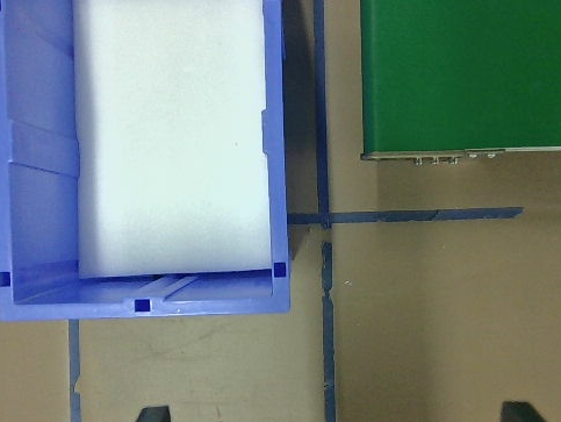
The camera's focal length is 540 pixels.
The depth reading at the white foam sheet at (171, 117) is 47.3 cm.
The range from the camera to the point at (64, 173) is 45.0 cm.
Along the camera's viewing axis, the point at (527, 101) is 43.1 cm out.
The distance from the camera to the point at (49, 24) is 44.0 cm.
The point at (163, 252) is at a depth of 47.0 cm.
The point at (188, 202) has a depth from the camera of 47.1 cm.
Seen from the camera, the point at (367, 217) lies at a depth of 50.3 cm.
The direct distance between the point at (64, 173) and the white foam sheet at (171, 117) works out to 10.0 cm.
